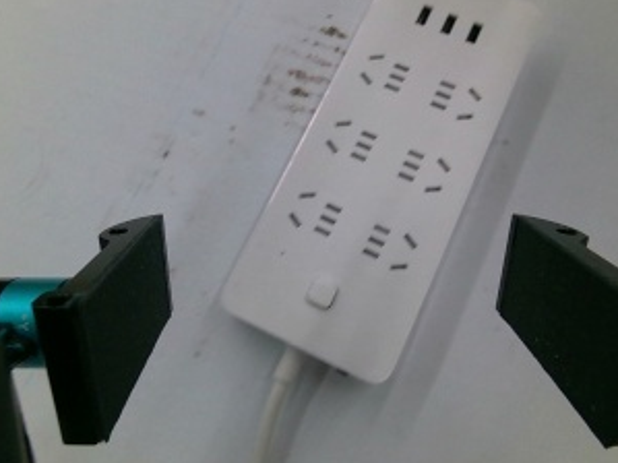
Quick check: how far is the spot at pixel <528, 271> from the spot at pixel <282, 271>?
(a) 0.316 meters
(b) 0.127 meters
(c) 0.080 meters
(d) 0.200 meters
(b)
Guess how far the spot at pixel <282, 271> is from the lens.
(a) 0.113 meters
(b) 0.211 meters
(b)
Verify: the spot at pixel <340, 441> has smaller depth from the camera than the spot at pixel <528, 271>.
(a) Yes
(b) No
(b)
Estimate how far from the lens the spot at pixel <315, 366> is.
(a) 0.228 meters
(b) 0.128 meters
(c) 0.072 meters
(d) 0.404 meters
(a)
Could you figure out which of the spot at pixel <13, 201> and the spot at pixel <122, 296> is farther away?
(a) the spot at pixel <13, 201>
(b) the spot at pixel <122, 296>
(a)
